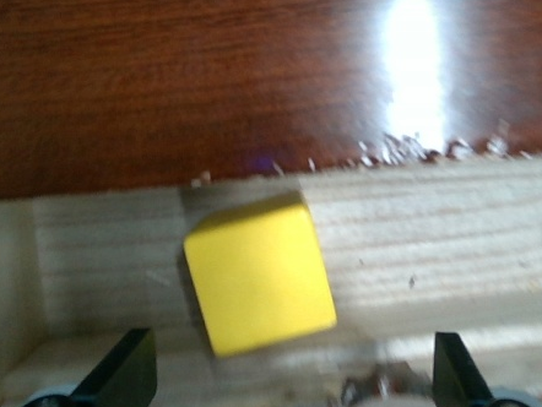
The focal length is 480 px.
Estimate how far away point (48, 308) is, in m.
0.23
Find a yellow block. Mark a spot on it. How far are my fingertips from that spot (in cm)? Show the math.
Where the fingertips would meet: at (299, 343), depth ≈ 16.4 cm
Yellow block: at (251, 255), depth ≈ 18.2 cm
Ahead = object depth - fingertip depth = 18.2 - 16.4 = 1.8 cm
Right of the fingertips ≈ -1.9 cm
Down from the fingertips ≈ -2.7 cm
Straight-line distance = sqrt(ahead^2 + right^2 + down^2) = sqrt(1.8^2 + (-1.9)^2 + (-2.7)^2) = 3.8 cm
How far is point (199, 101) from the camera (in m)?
0.14
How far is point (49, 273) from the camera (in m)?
0.22
